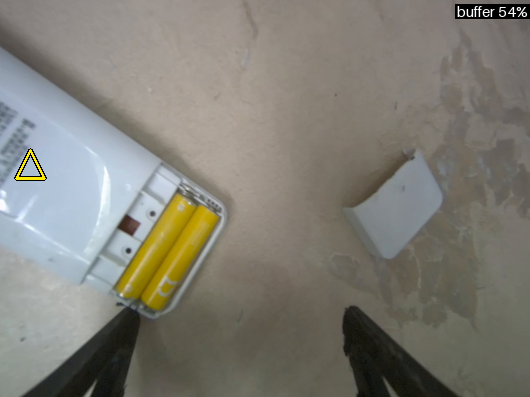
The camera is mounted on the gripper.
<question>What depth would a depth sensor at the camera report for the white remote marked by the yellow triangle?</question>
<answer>~2.9in</answer>
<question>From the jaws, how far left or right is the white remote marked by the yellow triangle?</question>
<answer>left: 2.7in</answer>
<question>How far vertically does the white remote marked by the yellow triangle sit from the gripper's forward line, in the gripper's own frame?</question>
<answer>up: 2.5in</answer>
